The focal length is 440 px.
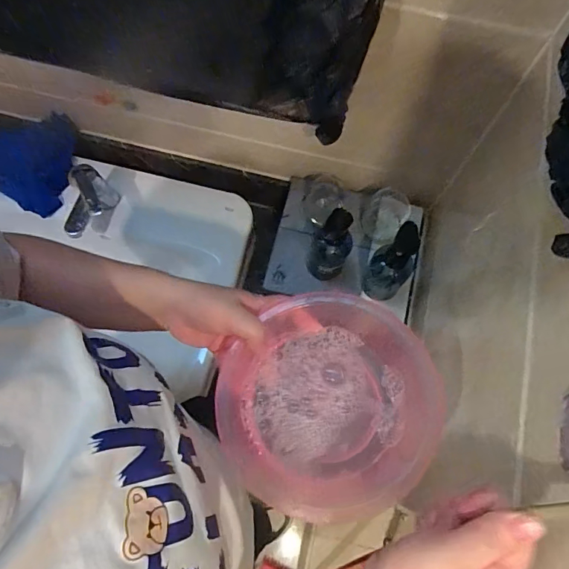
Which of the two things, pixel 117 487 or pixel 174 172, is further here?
pixel 174 172

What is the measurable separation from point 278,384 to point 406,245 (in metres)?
0.297

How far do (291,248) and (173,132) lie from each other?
0.313 m

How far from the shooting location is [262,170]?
85.5 centimetres

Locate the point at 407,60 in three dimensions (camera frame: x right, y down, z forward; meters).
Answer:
(0.163, -0.296, 0.580)

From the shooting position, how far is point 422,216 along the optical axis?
0.838 meters

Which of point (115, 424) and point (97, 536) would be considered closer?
point (97, 536)

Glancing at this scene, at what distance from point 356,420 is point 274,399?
8.4 centimetres

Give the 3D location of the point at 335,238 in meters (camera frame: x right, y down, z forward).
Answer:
(0.078, -0.070, 0.672)

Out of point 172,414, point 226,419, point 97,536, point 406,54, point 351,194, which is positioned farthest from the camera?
point 351,194

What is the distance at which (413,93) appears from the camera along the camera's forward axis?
0.640 meters

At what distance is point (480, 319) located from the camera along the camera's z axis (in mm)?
738

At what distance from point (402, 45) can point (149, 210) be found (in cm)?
53.9

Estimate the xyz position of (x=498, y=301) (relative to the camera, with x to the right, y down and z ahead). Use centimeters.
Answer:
(35.5, 2.8, 72.6)

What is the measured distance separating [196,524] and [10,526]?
113 millimetres

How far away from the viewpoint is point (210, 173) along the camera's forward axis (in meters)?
0.909

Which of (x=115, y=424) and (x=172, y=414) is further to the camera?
(x=172, y=414)

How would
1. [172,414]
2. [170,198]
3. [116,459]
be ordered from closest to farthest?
1. [116,459]
2. [172,414]
3. [170,198]

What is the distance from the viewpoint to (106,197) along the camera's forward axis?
0.802 metres

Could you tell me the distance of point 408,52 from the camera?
567 mm

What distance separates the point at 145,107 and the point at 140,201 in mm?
177

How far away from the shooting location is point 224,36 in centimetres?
48.3

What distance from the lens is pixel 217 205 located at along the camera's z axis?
863 millimetres
